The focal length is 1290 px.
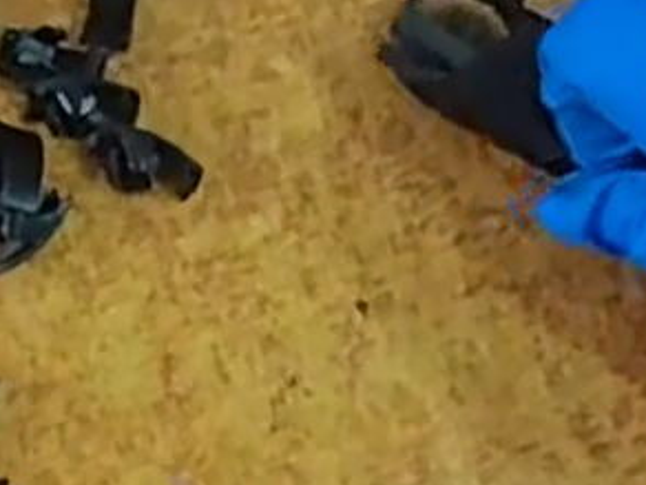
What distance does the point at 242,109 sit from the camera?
1.033 feet

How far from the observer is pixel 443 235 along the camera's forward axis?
1.025 ft

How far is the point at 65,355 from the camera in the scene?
0.29 metres

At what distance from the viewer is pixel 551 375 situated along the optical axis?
0.31m

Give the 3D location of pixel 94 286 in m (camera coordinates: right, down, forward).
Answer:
(-0.053, 0.010, 0.297)

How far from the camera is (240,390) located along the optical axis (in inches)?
11.60

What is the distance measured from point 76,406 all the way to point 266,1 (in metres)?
0.11

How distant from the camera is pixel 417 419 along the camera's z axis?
0.978 ft

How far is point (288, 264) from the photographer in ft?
1.00

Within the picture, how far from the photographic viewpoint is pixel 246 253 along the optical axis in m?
0.30

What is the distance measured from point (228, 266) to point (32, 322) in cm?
4.8

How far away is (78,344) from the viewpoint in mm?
293

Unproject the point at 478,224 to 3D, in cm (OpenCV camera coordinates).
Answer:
(3.5, -0.4, 31.4)

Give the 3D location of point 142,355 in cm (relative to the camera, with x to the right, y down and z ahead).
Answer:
(-4.1, 2.6, 29.4)

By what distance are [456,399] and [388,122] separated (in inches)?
2.69
